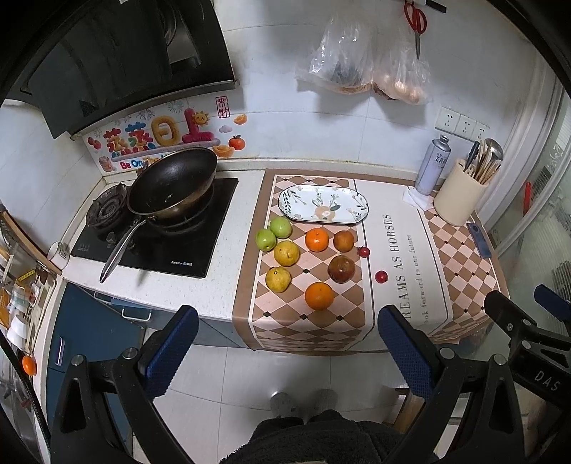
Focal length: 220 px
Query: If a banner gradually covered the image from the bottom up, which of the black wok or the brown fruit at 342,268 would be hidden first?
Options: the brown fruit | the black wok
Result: the brown fruit
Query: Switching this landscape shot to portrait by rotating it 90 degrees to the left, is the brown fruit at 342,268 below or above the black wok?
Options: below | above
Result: above
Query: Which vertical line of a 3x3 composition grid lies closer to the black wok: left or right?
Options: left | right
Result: left
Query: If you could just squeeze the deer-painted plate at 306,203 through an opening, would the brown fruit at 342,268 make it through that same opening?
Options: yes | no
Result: yes
